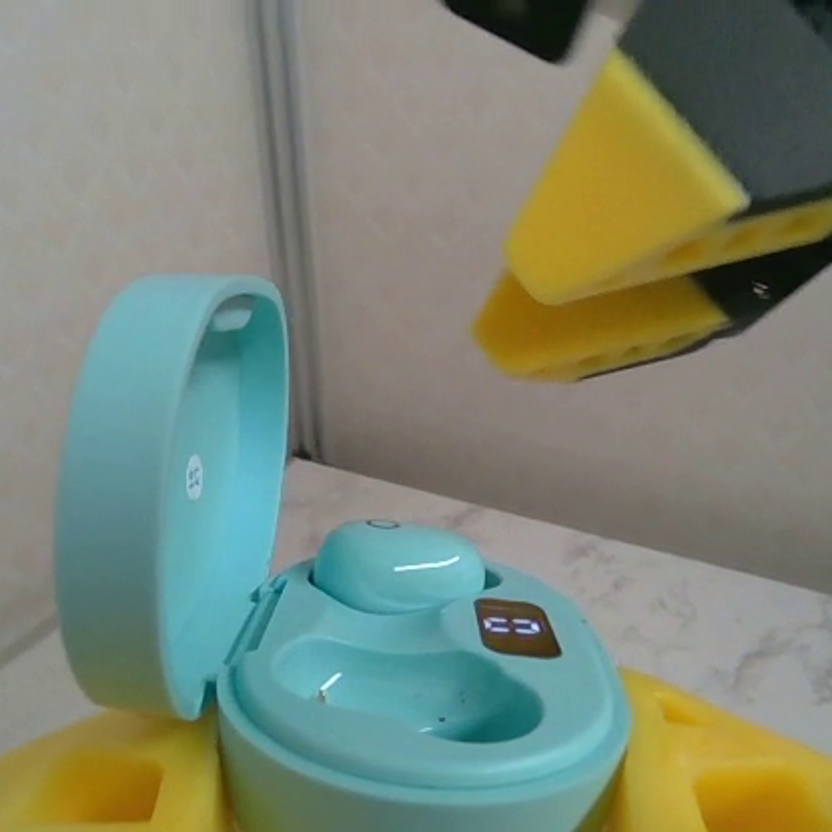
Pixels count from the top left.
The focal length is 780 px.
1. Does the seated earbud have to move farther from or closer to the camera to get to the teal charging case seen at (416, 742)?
closer
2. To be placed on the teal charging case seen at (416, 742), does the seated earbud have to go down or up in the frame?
down
